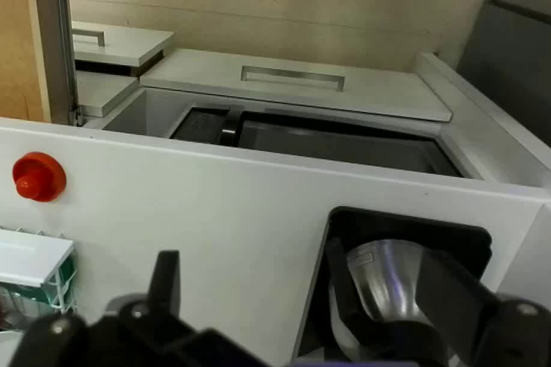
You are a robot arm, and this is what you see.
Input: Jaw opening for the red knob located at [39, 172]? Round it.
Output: 8 centimetres
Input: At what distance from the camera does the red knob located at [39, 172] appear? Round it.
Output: 64 centimetres
